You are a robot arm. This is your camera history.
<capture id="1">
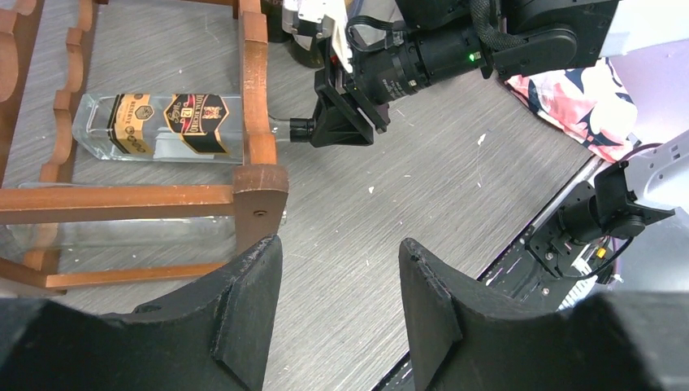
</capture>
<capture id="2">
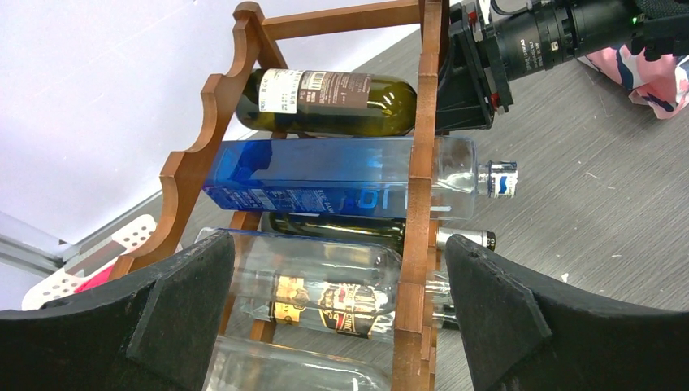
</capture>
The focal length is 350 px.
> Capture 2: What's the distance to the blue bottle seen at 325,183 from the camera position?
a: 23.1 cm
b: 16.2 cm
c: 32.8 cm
c
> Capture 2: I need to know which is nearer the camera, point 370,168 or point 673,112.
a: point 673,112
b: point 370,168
b
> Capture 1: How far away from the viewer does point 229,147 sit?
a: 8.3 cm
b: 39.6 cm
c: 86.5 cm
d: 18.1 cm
b
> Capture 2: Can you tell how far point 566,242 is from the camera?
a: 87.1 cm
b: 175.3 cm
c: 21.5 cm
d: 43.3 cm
d
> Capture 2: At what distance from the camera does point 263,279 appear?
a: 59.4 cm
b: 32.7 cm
b
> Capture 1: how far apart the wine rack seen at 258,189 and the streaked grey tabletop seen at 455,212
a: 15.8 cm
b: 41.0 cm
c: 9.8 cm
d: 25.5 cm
b
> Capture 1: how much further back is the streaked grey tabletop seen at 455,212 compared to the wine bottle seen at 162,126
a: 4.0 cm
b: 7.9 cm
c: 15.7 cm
c
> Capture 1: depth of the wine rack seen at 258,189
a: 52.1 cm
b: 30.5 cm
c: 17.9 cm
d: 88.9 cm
c
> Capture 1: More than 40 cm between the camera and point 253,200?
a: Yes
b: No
b
